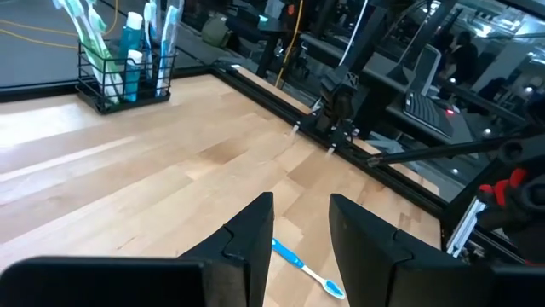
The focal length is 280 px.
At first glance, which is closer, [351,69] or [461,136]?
[351,69]

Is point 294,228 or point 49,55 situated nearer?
point 294,228

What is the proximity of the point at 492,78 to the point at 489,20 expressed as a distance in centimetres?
60.9

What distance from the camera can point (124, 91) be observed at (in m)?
0.500

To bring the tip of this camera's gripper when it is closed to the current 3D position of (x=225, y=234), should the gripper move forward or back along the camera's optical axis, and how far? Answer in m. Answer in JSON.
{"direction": "back", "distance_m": 0.039}

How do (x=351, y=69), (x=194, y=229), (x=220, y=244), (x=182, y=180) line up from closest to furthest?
(x=220, y=244) < (x=194, y=229) < (x=182, y=180) < (x=351, y=69)

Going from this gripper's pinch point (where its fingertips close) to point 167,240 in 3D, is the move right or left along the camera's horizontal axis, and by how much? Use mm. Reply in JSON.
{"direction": "left", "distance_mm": 144}

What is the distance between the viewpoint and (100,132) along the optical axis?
446 mm

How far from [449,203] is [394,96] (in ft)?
1.616

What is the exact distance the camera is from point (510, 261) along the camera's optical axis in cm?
58.5

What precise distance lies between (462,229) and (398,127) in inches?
21.39

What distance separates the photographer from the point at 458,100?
10.268ft

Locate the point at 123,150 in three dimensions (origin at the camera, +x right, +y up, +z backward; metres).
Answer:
(-0.240, 0.009, -0.432)

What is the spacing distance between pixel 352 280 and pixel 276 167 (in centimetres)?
47.7

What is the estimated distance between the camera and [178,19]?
1.748ft

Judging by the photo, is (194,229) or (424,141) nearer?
(194,229)

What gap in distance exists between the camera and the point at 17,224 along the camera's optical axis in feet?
0.949

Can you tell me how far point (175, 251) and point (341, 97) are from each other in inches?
19.33

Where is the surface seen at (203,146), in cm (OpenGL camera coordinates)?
(-13.6, 1.9, -52.2)

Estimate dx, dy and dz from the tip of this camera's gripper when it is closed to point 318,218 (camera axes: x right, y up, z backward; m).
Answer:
(0.065, -0.090, -0.370)

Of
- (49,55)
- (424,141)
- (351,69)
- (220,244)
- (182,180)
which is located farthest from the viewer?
(49,55)

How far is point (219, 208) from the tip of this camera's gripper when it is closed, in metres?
0.325

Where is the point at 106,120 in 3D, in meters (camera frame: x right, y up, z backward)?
(-0.292, 0.062, -0.474)

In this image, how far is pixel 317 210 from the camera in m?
0.498

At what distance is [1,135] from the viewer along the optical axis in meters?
0.369

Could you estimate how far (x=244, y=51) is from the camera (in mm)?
3526

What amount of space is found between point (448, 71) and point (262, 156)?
11.327 feet
